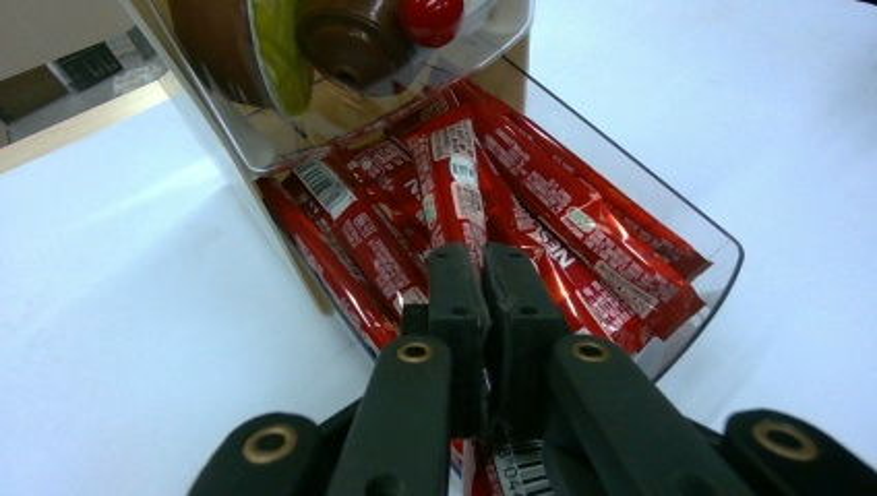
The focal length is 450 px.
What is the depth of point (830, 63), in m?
0.316
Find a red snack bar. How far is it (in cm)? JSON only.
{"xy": [342, 280], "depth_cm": 15.2}
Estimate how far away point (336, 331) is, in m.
0.222
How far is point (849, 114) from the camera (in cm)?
28.4
